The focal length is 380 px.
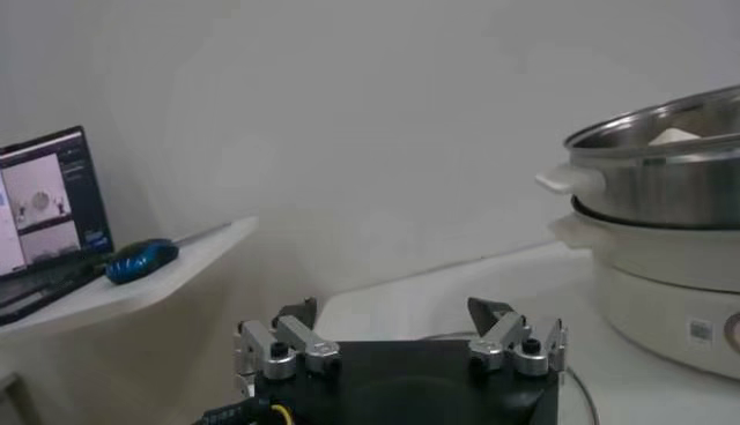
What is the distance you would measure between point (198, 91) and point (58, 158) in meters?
0.27

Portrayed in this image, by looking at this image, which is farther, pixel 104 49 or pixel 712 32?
pixel 104 49

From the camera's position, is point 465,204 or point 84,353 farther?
point 84,353

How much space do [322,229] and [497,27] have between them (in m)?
0.48

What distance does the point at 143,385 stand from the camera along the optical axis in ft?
2.95

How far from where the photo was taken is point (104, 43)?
0.70m

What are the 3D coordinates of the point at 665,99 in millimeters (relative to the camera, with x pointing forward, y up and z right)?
(649, 200, 504)

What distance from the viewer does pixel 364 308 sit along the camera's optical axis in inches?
26.66

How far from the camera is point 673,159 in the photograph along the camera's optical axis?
29.3cm

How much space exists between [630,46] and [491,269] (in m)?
0.44

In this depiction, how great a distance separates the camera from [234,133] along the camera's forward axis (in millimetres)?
723

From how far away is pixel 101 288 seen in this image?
441 mm

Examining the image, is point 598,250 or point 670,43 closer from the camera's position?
point 598,250

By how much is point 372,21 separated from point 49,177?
639 mm

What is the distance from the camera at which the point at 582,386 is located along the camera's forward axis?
0.37 metres

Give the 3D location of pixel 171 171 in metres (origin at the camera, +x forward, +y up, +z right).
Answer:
(0.753, 0.089, -0.403)

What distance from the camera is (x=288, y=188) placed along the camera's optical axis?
74.1cm

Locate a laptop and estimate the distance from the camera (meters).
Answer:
(46,221), 0.673 meters
